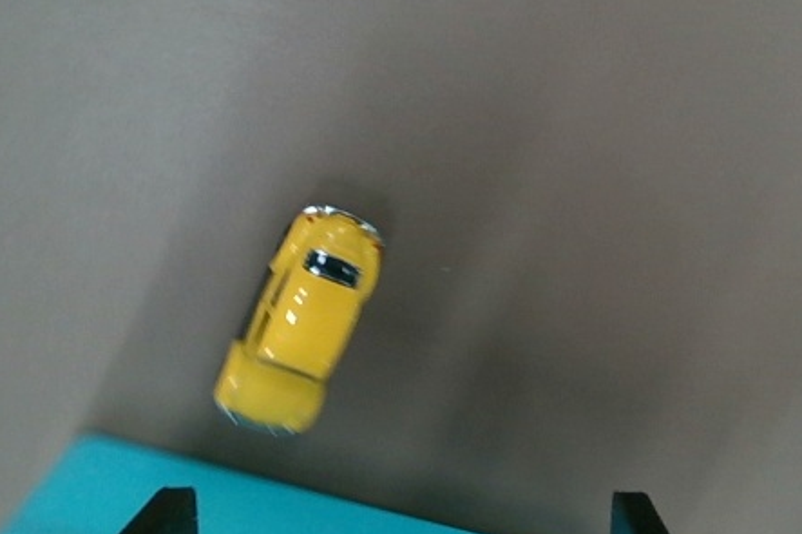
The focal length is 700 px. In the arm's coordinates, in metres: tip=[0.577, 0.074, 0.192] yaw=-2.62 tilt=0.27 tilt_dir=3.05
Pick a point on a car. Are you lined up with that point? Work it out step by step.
Car: pixel (323, 272)
Where the gripper would land: (352, 310)
Gap right in the image ~ -0.011 m
Gap up in the image ~ 0.018 m
Image right, in the arm's axes = (cos(yaw), sin(yaw)) = (cos(-2.62), sin(-2.62)) = (-0.867, -0.498)
Image up, in the arm's axes = (-sin(yaw), cos(yaw)) = (0.498, -0.867)
Move = gap right * image right + gap up * image up = -0.011 * (-0.867, -0.498) + 0.018 * (0.498, -0.867) = (0.019, -0.010) m
Target = tip + move = (0.577, 0.074) + (0.019, -0.010) = (0.596, 0.064) m
Distance to move = sqrt(0.019**2 + (-0.010)**2) = 0.021 m
Lined up (within 0.02 m)? 0.021 >= 0.02, so no
